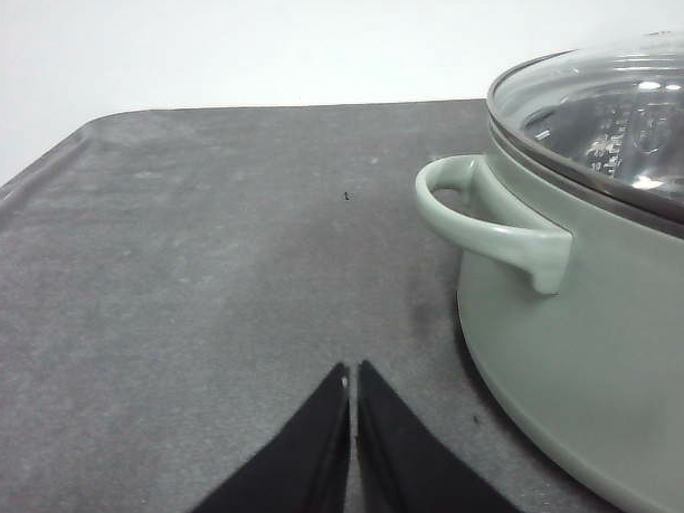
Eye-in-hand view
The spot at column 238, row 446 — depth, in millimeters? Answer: ~254 millimeters
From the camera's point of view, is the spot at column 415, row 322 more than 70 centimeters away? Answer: No
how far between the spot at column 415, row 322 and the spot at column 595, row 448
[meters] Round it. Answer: ~0.15 meters
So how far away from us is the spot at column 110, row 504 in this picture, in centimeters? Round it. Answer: ~23 centimeters
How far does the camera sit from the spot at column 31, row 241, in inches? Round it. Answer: ~17 inches
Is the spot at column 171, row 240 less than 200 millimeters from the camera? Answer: No
